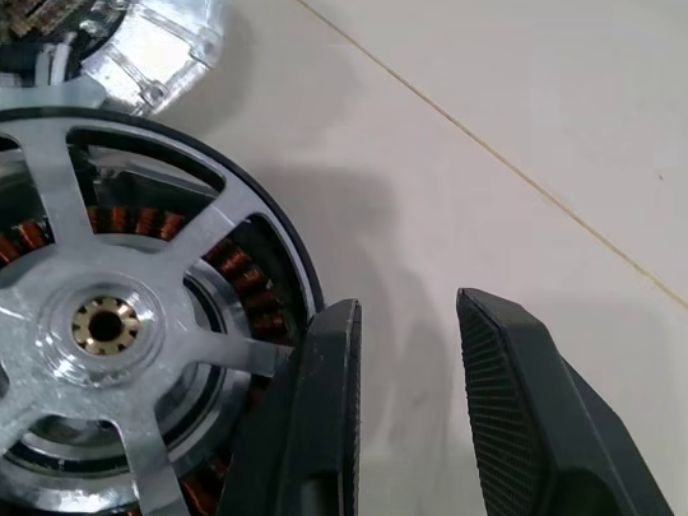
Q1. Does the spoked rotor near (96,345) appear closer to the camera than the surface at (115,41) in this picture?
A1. Yes.

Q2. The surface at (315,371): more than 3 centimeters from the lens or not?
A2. Yes.

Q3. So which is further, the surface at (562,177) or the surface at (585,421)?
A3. surface at (562,177)

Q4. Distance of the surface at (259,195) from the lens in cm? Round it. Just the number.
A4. 11

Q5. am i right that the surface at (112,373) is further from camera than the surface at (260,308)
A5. No.

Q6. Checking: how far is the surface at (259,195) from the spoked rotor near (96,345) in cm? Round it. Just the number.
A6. 4

